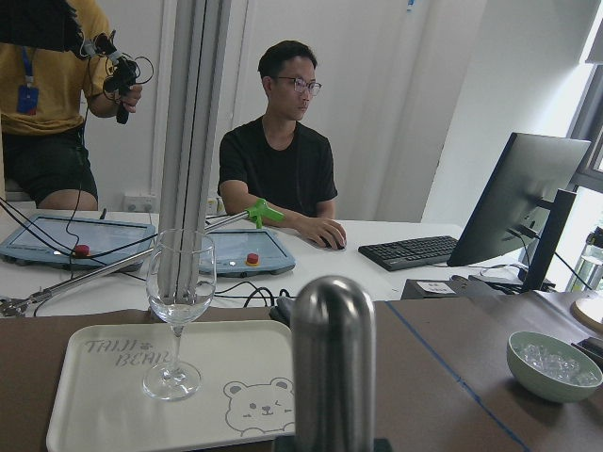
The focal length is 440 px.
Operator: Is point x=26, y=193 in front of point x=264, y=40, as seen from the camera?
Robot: yes
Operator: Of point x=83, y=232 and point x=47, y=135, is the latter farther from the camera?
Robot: yes
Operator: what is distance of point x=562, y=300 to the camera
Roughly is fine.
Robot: 1.0m
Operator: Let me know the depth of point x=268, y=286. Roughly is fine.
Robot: 1.0m
